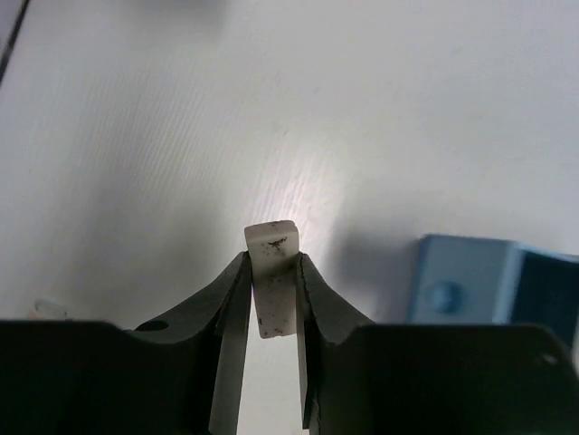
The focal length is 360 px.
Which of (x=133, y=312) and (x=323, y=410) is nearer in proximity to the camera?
(x=323, y=410)

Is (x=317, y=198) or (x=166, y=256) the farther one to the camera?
(x=317, y=198)

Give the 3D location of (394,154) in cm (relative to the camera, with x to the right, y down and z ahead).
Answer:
(9.3, -6.0, 31.2)

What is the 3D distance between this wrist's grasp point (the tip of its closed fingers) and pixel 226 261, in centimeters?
14.6

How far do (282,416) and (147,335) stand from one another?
0.278m

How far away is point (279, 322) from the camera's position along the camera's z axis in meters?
0.160

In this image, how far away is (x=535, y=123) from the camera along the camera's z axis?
0.339m

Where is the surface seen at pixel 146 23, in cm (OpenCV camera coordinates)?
(-11.0, -15.3, 26.9)

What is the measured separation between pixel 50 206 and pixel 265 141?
17.0 centimetres

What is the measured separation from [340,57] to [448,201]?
160 mm

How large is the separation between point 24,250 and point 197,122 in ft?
0.524

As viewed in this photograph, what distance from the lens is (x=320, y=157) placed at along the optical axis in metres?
0.300

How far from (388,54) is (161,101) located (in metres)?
0.196

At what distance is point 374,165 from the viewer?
309mm

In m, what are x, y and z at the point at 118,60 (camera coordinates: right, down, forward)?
(-0.130, -0.123, 0.266)

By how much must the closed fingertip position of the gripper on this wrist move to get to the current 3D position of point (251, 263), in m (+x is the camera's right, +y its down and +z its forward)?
(-0.009, 0.000, -0.007)

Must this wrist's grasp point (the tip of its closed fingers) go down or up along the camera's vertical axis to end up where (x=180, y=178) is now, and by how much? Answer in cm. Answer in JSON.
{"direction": "up", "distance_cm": 5.1}

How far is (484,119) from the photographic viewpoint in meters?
0.328

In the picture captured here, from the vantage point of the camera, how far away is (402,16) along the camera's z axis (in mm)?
308

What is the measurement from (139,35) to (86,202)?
0.133 metres

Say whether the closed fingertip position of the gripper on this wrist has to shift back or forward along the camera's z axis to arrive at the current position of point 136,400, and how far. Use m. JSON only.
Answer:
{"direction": "back", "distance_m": 0.103}

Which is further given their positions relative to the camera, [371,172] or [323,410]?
[371,172]

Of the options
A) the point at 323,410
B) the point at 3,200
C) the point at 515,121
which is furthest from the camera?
the point at 515,121

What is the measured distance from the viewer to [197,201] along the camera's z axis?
11.08 inches

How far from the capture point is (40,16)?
255 millimetres

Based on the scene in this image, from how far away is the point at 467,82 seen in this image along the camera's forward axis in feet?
1.061

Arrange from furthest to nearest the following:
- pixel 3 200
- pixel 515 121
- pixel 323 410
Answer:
pixel 515 121, pixel 3 200, pixel 323 410
